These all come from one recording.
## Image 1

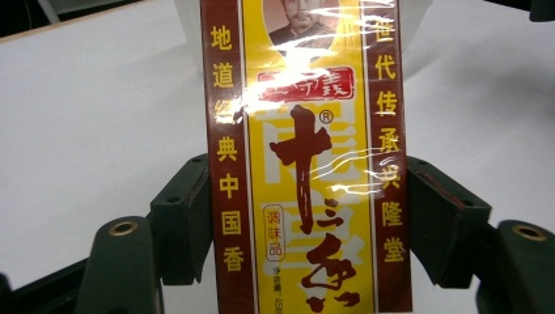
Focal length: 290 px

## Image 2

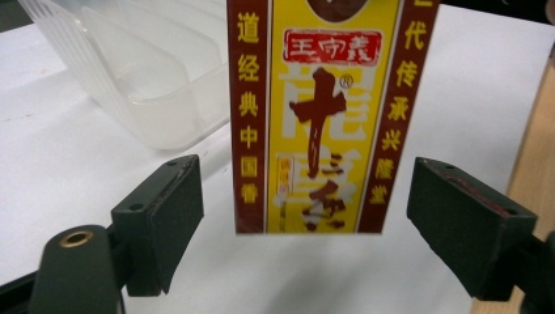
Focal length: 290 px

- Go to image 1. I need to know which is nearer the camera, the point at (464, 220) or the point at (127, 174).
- The point at (464, 220).
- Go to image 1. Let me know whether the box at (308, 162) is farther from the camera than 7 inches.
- No.
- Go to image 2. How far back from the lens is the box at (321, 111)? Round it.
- ~4 inches.
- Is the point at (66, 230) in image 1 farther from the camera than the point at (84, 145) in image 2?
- No.
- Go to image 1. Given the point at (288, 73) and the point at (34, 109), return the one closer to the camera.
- The point at (288, 73).
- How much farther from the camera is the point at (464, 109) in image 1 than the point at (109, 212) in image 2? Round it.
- 3 inches.
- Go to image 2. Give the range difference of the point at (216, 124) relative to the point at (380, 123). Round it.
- ~5 inches.
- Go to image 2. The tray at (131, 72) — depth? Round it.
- ~9 inches.
